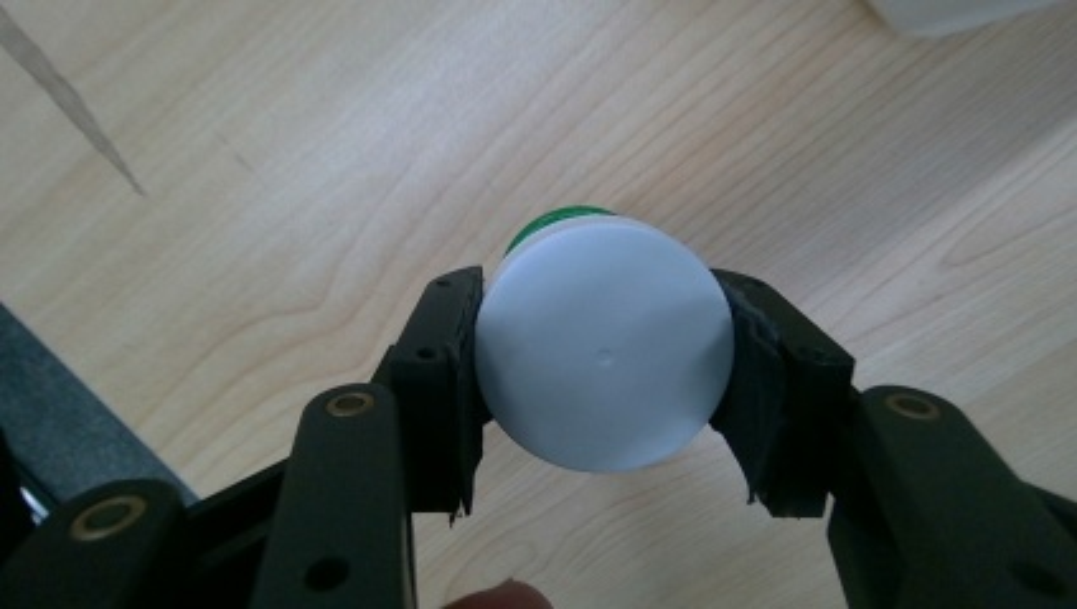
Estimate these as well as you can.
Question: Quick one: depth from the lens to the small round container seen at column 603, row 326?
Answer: 8.8 cm

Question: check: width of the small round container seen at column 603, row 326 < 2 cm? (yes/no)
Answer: No

